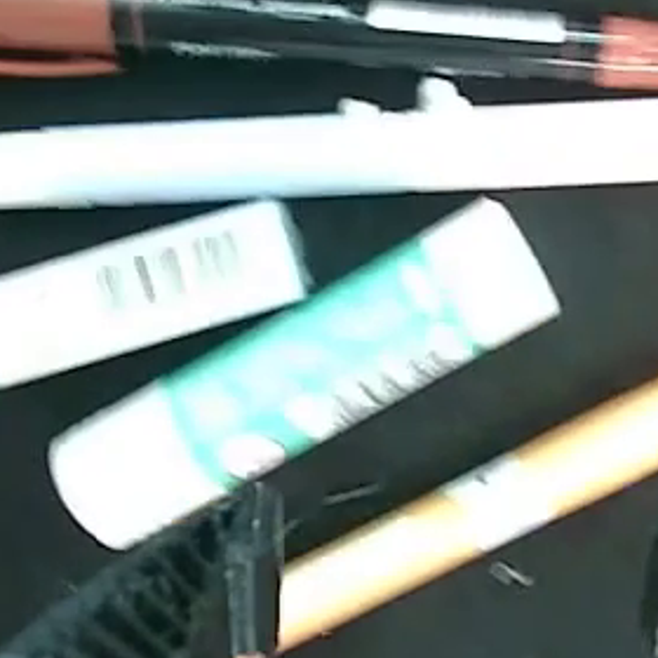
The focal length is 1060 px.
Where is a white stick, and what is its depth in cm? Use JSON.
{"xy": [421, 151], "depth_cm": 16.7}
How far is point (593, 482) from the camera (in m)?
0.177
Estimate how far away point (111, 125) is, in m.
0.179
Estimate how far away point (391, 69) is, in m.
0.174
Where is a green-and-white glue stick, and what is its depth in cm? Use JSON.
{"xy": [311, 372], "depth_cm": 17.1}
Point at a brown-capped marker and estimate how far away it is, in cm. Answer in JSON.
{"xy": [278, 22], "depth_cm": 16.8}
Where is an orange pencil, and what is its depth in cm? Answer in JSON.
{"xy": [628, 426], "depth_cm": 17.6}
